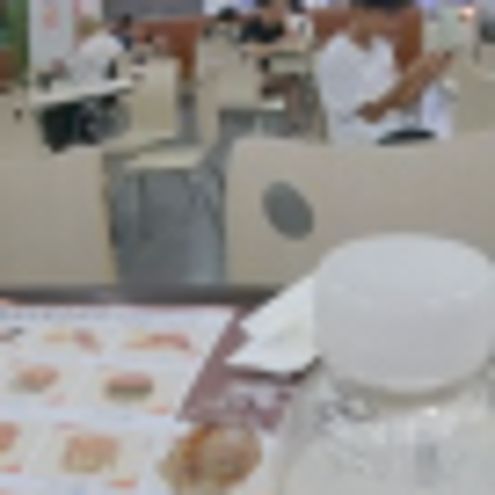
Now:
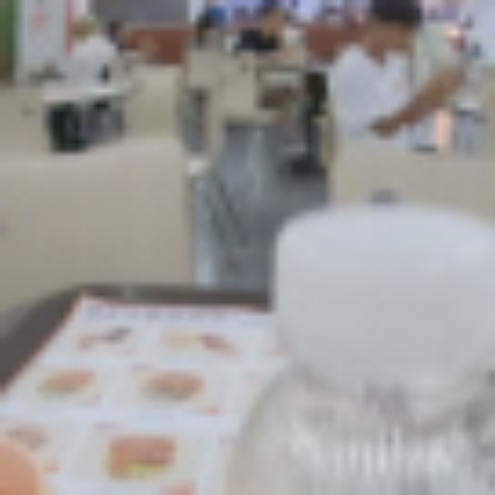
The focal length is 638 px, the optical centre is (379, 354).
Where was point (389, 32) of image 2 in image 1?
[374, 18]
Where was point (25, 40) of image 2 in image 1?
[35, 39]
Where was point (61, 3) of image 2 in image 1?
[69, 2]
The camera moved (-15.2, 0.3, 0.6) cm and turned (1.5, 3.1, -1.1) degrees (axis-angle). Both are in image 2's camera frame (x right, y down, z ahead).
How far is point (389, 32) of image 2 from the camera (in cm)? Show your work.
Match in image 1: (374, 18)
Lens distortion: too large to triangulate
Depth ≈ 225.9 cm
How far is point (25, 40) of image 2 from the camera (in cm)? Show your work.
Match in image 1: (35, 39)
Lens distortion: too large to triangulate
Depth ≈ 546.3 cm
